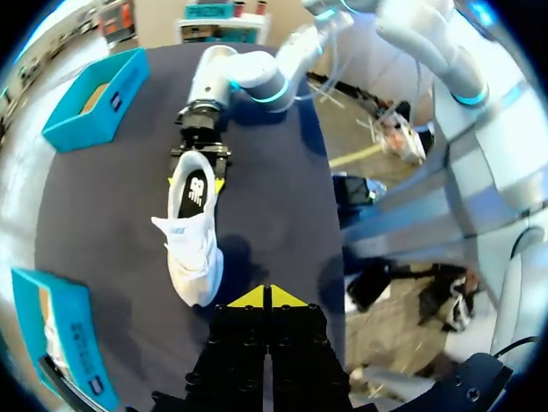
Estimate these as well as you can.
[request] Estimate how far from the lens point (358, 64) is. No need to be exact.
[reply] About 162 cm.
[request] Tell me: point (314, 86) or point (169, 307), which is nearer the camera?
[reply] Point (169, 307).
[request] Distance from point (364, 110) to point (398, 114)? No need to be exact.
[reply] About 46 cm.
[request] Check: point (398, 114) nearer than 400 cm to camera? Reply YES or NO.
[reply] YES.
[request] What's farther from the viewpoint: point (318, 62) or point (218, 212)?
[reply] Point (318, 62).
